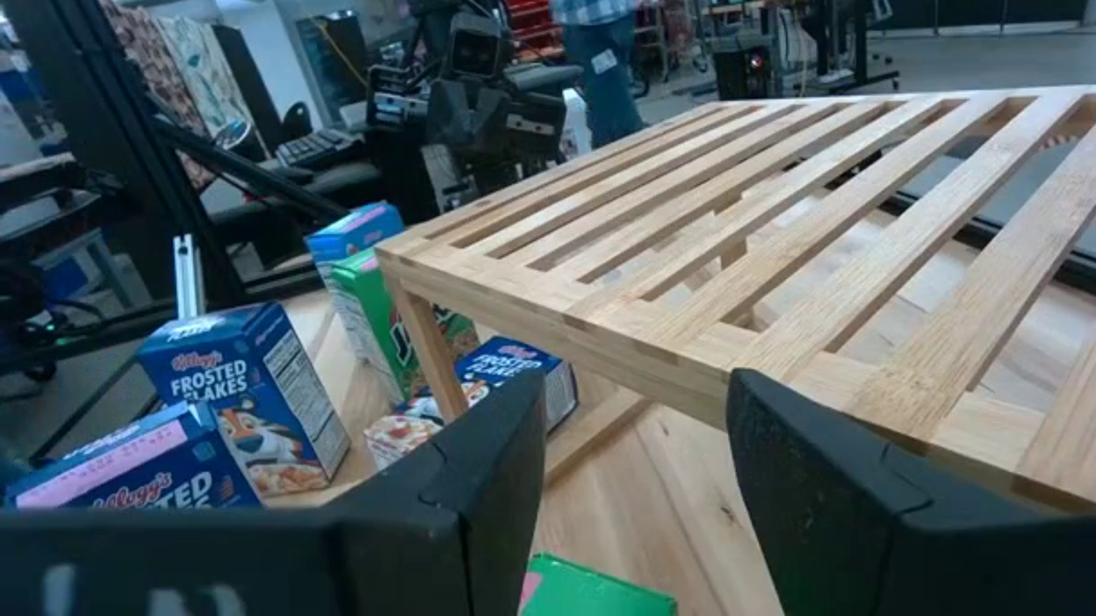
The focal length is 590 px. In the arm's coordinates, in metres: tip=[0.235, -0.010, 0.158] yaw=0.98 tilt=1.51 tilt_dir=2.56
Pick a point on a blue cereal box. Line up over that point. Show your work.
Blue cereal box: at (163, 463)
Spot straight below the gripper: (641, 415)
Gap right in the picture ≈ -0.203 m
Gap up in the picture ≈ 0.101 m (as if seen from straight overhead; perspective puts the point's pixel below the landing spot)
Picture right, in the arm's axes = (cos(yaw), sin(yaw)) = (cos(0.98), sin(0.98)) = (0.557, 0.830)
Picture up, in the arm's axes = (-sin(yaw), cos(yaw)) = (-0.830, 0.557)
Move = gap right × picture right + gap up × picture up = -0.203 × (0.557, 0.830) + 0.101 × (-0.830, 0.557) = (-0.197, -0.112) m
Goal = tip + move = (0.235, -0.010) + (-0.197, -0.112) = (0.038, -0.122) m
Distance to move = √((-0.197)² + (-0.112)²) = 0.227 m
Lined up before moving (within 0.02 m)? 0.227 ≥ 0.02, so no
